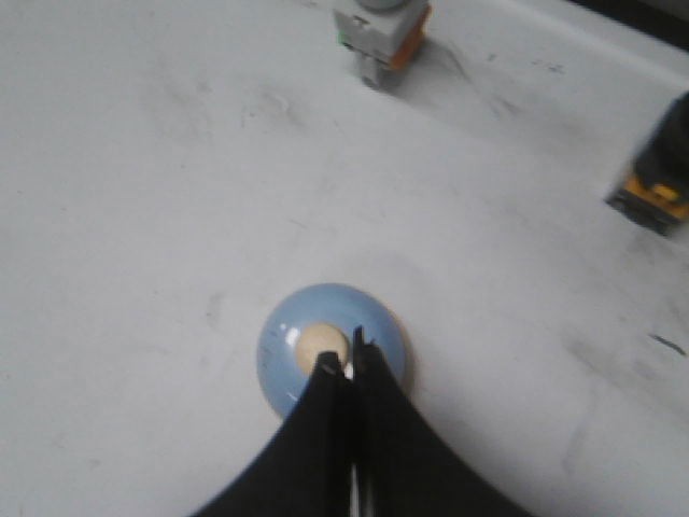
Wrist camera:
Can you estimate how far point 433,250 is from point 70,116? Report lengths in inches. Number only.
7.7
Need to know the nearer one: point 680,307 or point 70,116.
point 680,307
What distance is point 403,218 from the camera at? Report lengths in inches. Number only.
9.6
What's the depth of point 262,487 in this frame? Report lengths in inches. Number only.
2.6
